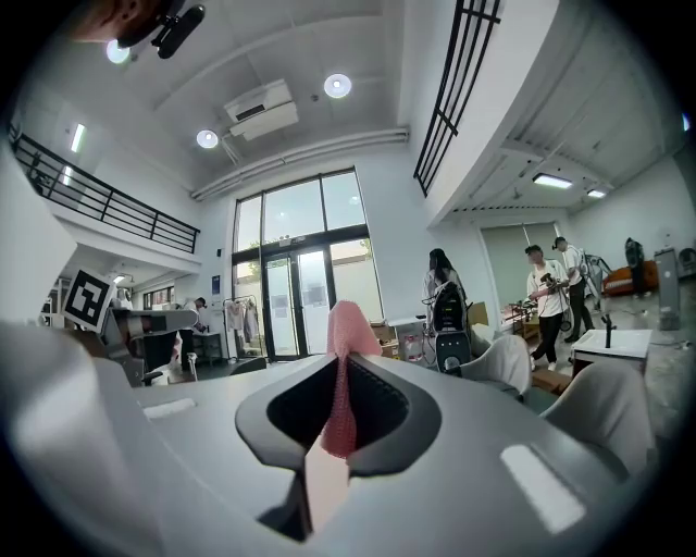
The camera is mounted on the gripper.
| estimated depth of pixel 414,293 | 8.9 feet |
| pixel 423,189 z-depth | 9.5 feet |
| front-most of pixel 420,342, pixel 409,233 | pixel 420,342 |
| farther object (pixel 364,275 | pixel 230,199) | pixel 230,199 |
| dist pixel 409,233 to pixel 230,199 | 15.2 feet |
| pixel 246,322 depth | 9.5 feet |
